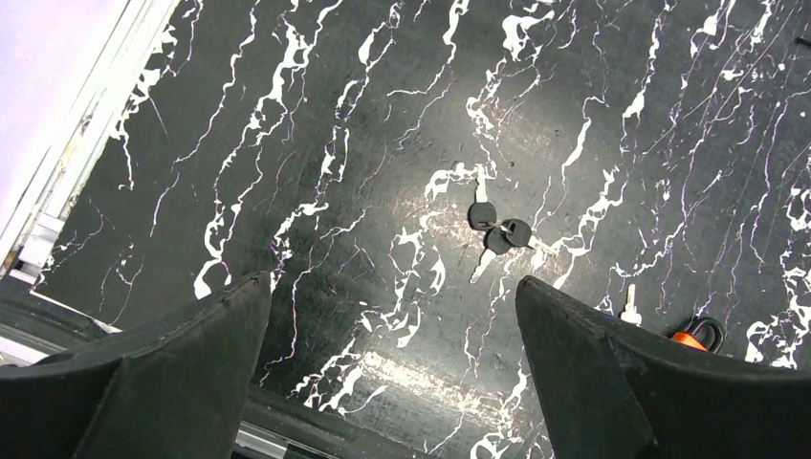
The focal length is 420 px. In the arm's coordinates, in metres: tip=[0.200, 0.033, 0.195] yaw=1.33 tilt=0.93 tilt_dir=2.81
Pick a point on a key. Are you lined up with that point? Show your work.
Key: at (482, 217)
Going straight down, the gripper lands at: (366, 267)
Error right in the picture ≈ 0.094 m
Error up in the picture ≈ 0.041 m
Picture right, in the arm's axes = (cos(yaw), sin(yaw)) = (cos(1.33), sin(1.33)) = (0.238, 0.971)
Picture up, in the arm's axes = (-sin(yaw), cos(yaw)) = (-0.971, 0.238)
Move = error right × picture right + error up × picture up = 0.094 × (0.238, 0.971) + 0.041 × (-0.971, 0.238) = (-0.017, 0.101) m
Target = tip + move = (0.200, 0.033) + (-0.017, 0.101) = (0.183, 0.134) m
Distance to move = √((-0.017)² + 0.101²) = 0.102 m
Lined up (within 0.02 m)? 0.102 ≥ 0.02, so no
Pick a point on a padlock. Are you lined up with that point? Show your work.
Padlock: at (690, 330)
Going straight down, the gripper lands at: (366, 267)
Error right in the picture ≈ 0.279 m
Error up in the picture ≈ -0.056 m
Picture right, in the arm's axes = (cos(yaw), sin(yaw)) = (cos(1.33), sin(1.33)) = (0.238, 0.971)
Picture up, in the arm's axes = (-sin(yaw), cos(yaw)) = (-0.971, 0.238)
Move = error right × picture right + error up × picture up = 0.279 × (0.238, 0.971) + (-0.056) × (-0.971, 0.238) = (0.121, 0.258) m
Target = tip + move = (0.200, 0.033) + (0.121, 0.258) = (0.321, 0.291) m
Distance to move = √(0.121² + 0.258²) = 0.285 m
Lined up (within 0.02 m)? 0.285 ≥ 0.02, so no
